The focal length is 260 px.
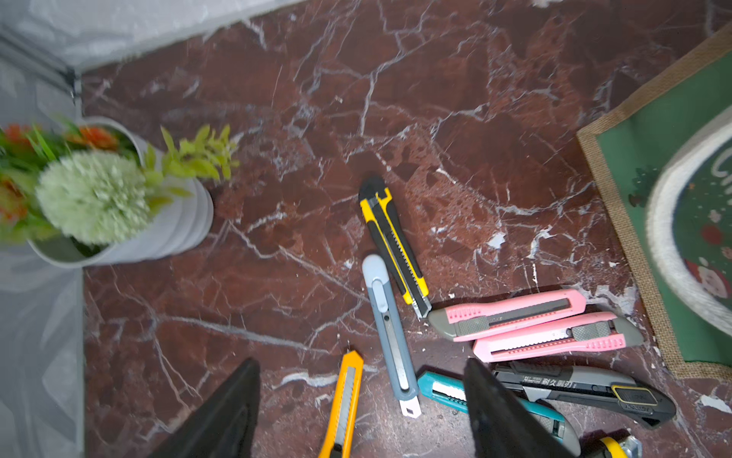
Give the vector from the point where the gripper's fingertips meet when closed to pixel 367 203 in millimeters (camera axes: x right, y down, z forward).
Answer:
(4, -77, 203)

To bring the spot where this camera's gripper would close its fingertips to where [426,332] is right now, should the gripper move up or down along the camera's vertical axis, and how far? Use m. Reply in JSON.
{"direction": "down", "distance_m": 0.060}

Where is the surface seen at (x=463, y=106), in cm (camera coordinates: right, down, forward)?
(12.2, -14.0, 31.7)

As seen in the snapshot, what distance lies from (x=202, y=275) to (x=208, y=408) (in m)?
0.310

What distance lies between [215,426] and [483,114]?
0.355 m

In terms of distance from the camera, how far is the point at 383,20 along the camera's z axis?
0.346 metres

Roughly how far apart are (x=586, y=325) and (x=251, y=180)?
1.350 ft

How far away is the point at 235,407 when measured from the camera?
76 millimetres

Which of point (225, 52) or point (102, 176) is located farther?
point (225, 52)

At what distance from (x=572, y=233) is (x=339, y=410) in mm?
314

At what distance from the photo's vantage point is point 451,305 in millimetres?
289

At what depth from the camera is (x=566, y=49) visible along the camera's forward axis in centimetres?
31.0

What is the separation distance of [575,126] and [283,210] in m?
0.362

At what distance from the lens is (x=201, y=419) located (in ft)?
0.218

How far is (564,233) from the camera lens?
28.3cm

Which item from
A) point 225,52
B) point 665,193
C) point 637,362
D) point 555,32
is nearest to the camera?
point 665,193

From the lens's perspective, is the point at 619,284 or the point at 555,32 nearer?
the point at 619,284

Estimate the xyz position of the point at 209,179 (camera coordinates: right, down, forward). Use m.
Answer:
(-0.210, -0.061, 0.348)

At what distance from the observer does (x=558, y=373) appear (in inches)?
10.02

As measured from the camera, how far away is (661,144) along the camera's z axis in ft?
0.803

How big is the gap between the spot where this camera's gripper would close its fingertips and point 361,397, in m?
0.232

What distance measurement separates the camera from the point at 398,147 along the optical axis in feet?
1.052

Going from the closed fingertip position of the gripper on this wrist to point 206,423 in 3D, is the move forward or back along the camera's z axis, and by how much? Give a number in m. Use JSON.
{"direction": "back", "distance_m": 0.030}

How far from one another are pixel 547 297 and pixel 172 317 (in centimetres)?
44.5

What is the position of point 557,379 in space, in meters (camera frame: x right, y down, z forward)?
(0.192, 0.141, 0.254)

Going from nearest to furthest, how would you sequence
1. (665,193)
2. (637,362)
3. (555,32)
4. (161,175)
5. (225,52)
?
1. (665,193)
2. (161,175)
3. (637,362)
4. (555,32)
5. (225,52)

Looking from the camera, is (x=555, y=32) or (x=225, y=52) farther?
(x=225, y=52)
